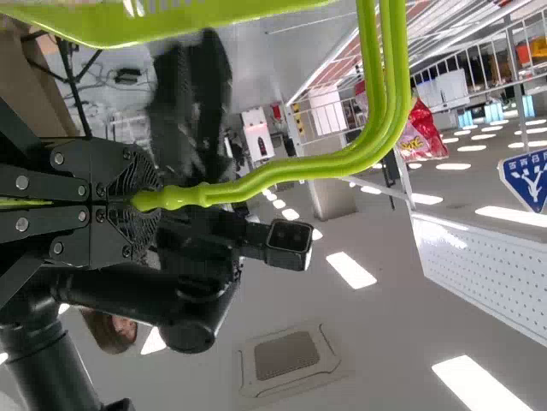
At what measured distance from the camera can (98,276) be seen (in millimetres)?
424

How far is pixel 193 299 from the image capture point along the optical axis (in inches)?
15.46

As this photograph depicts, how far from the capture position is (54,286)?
0.424 meters

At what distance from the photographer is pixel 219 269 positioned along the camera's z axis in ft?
1.192
